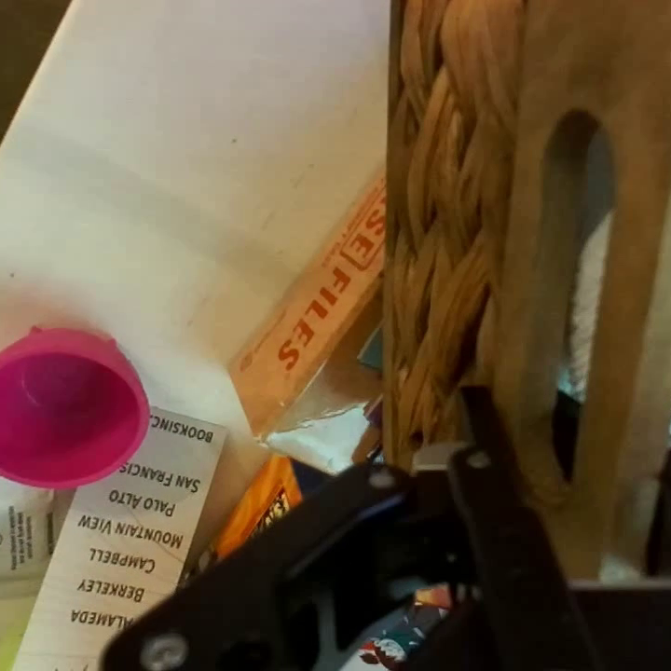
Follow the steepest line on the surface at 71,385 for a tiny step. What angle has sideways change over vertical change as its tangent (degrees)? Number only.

83

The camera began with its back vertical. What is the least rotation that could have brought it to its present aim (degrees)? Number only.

59

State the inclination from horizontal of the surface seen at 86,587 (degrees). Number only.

30

